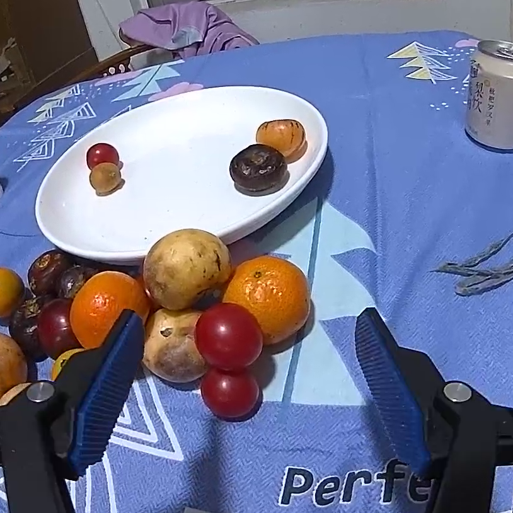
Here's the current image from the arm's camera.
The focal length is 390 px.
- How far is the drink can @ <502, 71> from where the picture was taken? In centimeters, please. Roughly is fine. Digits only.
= 25
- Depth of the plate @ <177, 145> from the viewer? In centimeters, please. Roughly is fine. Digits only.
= 38
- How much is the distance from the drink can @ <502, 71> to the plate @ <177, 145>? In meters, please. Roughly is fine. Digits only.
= 0.31
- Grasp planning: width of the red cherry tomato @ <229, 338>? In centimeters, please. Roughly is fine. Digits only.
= 3
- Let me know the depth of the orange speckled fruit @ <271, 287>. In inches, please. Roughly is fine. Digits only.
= 7
